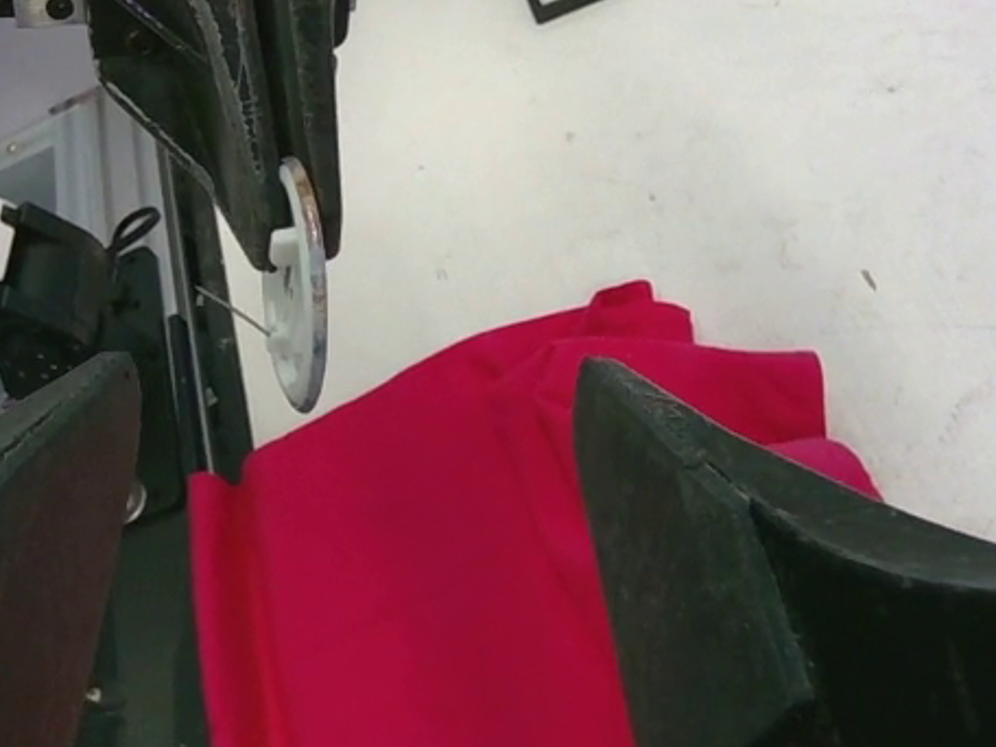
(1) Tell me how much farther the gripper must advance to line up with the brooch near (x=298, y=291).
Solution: 0.7in
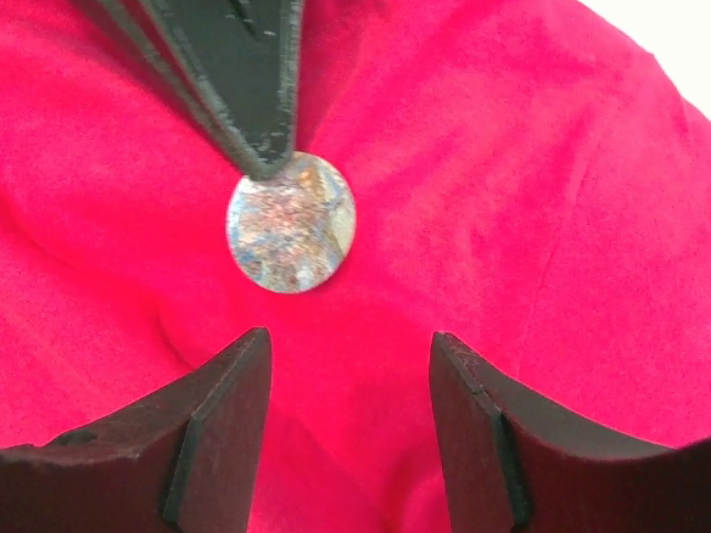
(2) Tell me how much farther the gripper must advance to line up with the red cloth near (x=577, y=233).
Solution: 2.6in
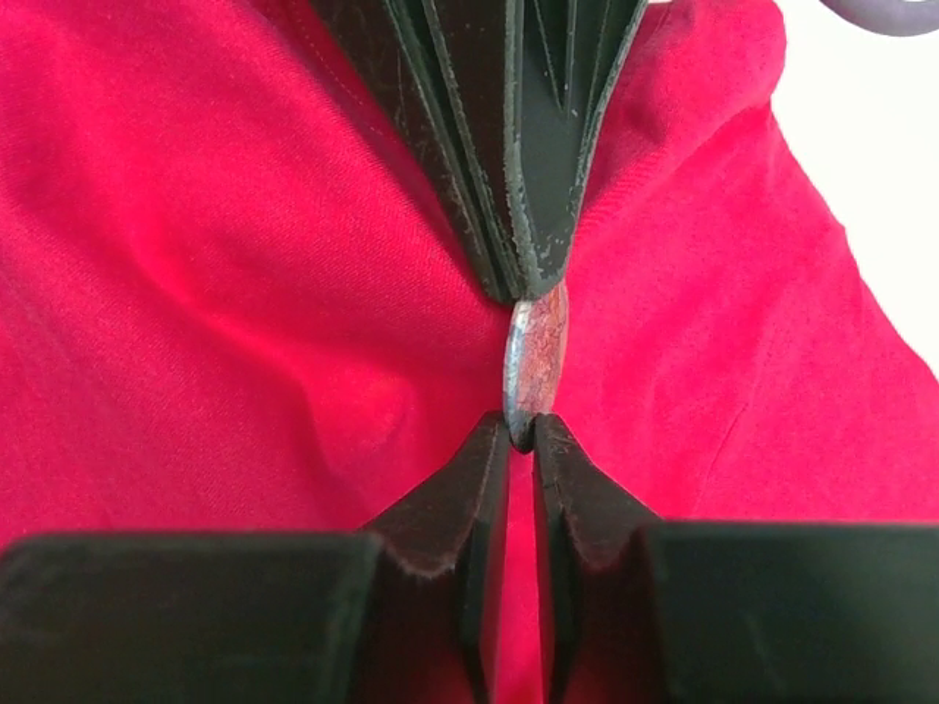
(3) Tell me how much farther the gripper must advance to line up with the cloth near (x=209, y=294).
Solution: 1.2in
